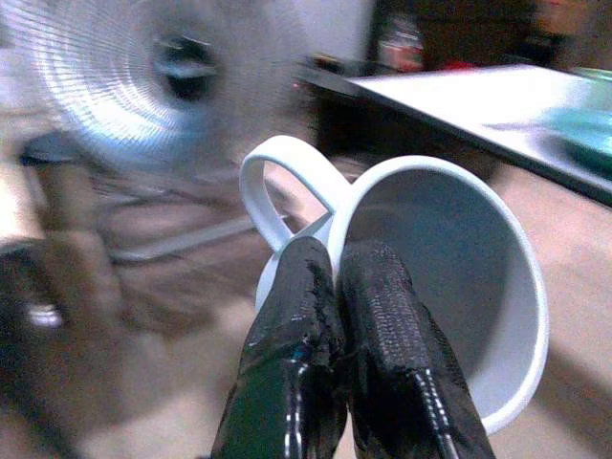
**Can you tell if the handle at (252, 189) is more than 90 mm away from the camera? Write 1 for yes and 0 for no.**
1

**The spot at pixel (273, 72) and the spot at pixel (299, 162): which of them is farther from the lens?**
The spot at pixel (273, 72)

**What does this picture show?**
A gripper with two black fingers holds a white mug by its rim, with a fan and a white-topped table blurred in the background.

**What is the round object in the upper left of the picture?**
A fan

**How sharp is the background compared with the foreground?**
The background is heavily blurred, while the foreground is much clearer.

